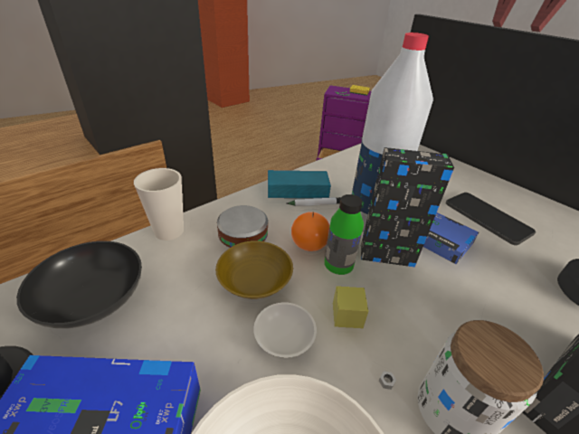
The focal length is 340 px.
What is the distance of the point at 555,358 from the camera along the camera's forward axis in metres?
0.427

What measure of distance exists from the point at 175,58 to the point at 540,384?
4.449 feet

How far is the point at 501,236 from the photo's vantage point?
0.609 meters

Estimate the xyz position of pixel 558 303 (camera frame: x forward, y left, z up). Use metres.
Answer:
(0.499, -0.397, -0.127)

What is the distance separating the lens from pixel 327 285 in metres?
0.504

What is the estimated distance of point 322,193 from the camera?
676 millimetres

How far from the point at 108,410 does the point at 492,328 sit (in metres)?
0.359

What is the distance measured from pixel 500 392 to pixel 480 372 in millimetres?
19

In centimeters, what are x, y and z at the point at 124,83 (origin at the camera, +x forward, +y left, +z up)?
(117.2, 57.2, 46.3)

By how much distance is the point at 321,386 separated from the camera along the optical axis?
338mm

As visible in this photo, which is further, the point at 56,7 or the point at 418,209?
the point at 56,7

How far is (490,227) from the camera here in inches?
24.53

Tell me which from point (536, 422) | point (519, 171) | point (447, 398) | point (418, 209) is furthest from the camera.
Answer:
point (519, 171)

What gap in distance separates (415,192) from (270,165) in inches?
81.32

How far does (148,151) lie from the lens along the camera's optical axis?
1342 mm

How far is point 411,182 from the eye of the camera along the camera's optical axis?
17.79 inches

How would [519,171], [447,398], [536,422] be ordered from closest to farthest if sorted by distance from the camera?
[447,398] < [536,422] < [519,171]

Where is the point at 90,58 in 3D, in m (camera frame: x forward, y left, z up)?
(1.071, 0.632, 0.503)

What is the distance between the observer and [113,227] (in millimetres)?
1406

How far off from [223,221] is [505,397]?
424 mm

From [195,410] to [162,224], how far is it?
28.5 centimetres

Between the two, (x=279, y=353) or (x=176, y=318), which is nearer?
(x=279, y=353)
